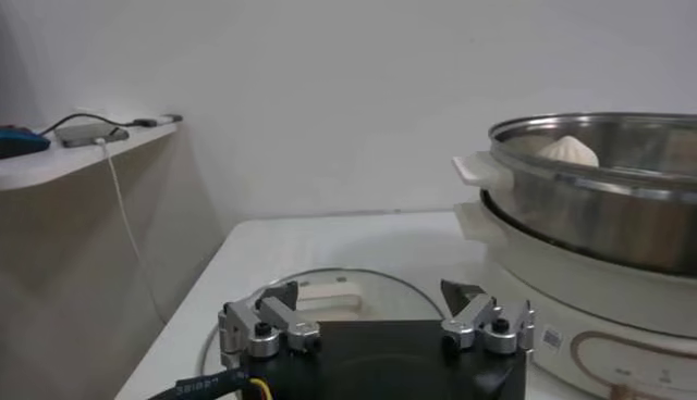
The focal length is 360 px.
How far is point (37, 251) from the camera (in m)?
0.804
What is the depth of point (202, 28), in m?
0.635
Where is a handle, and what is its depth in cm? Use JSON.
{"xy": [482, 173], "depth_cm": 34.6}
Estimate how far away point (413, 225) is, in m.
0.690
